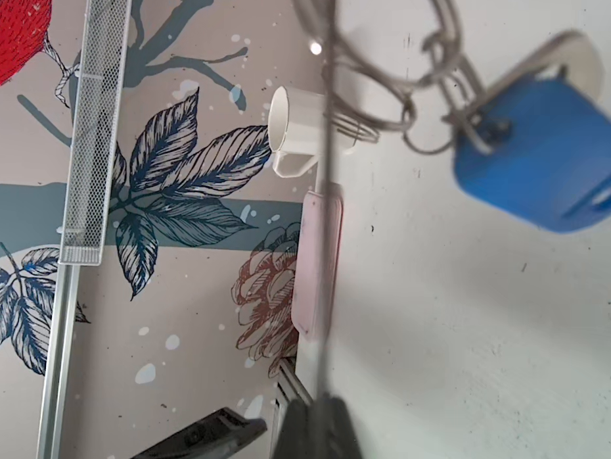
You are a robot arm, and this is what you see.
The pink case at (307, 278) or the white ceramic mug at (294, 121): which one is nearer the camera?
the white ceramic mug
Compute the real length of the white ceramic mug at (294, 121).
approx. 13.0cm
